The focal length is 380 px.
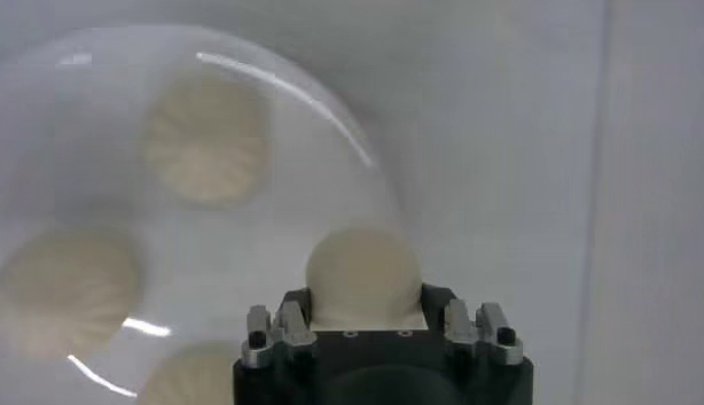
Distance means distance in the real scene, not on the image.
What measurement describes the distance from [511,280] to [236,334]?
0.259 m

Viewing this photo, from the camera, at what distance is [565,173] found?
38.1 centimetres

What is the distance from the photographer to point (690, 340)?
1.438 ft

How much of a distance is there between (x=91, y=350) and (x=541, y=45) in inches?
18.01

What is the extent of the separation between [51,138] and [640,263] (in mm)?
552

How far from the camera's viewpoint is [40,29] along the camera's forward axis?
0.248 metres

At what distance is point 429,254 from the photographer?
0.339 metres

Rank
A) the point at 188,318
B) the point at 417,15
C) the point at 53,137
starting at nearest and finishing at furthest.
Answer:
the point at 53,137 < the point at 188,318 < the point at 417,15

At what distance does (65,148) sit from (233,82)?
117mm

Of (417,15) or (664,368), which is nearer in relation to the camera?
(417,15)

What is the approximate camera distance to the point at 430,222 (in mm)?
339

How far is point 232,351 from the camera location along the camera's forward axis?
0.287m

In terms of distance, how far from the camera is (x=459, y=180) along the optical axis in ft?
1.134

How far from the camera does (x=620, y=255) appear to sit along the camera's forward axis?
40.5 cm

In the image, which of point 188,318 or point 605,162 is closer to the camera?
point 188,318

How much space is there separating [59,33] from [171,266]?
17.3cm

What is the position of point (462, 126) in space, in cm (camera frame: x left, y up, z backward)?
(-10.1, 6.9, -34.5)

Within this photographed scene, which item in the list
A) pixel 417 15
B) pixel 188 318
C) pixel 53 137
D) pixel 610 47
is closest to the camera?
pixel 53 137

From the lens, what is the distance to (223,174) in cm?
27.9

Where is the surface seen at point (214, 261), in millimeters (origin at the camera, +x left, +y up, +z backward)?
(103, -44, -281)

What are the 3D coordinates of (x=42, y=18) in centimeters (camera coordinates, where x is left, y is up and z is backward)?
(20.3, 12.0, -24.8)

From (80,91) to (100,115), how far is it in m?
0.017

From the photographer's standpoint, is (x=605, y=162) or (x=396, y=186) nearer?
(x=396, y=186)
